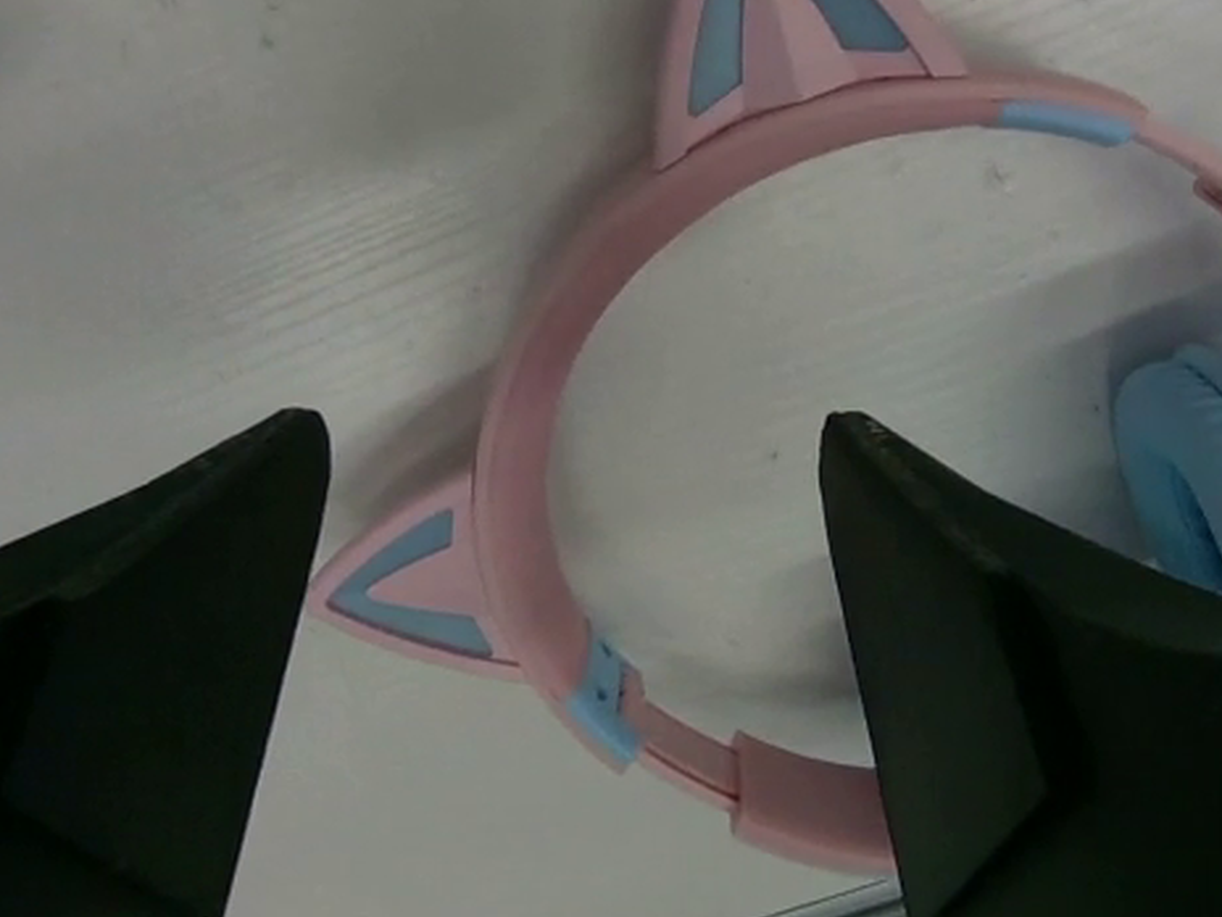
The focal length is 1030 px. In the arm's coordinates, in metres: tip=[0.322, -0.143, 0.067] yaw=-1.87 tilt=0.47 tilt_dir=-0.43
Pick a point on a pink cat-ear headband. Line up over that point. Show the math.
Pink cat-ear headband: at (804, 54)
Going straight down, the gripper lands at: (563, 308)
Gap right in the image ≈ 0.042 m
Gap up in the image ≈ 0.045 m
Image right, in the arm's axes = (cos(yaw), sin(yaw)) = (cos(-1.87), sin(-1.87)) = (-0.295, -0.956)
Image up, in the arm's axes = (-sin(yaw), cos(yaw)) = (0.956, -0.295)
Move = gap right × image right + gap up × image up = 0.042 × (-0.295, -0.956) + 0.045 × (0.956, -0.295) = (0.031, -0.053) m
Goal = tip + move = (0.322, -0.143) + (0.031, -0.053) = (0.353, -0.196) m
Distance to move = √(0.031² + (-0.053)²) = 0.061 m
Lined up to begin with (within 0.02 m)? 0.061 ≥ 0.02, so no
